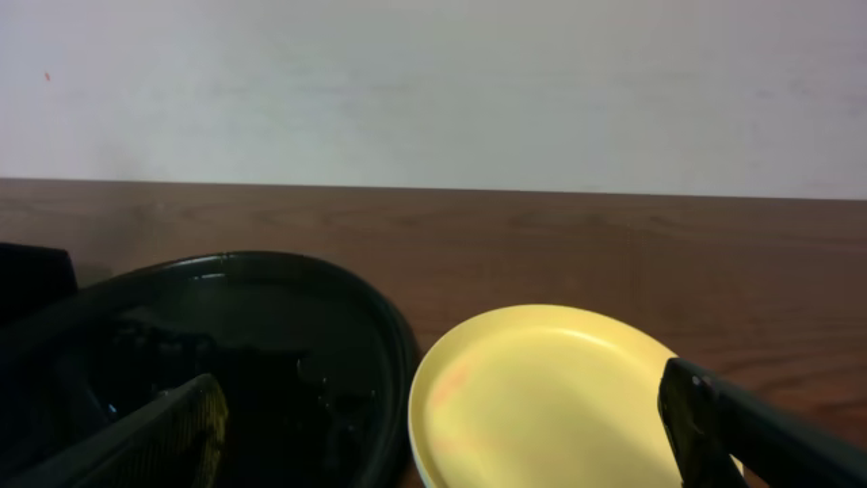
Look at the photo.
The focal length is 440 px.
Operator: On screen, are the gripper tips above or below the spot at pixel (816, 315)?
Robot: below
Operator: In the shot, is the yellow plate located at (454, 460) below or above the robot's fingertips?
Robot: below
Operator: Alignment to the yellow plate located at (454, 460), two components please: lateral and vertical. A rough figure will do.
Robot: 1 centimeter to the right; 15 centimeters down
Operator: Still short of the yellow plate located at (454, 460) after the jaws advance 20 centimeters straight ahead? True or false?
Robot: false
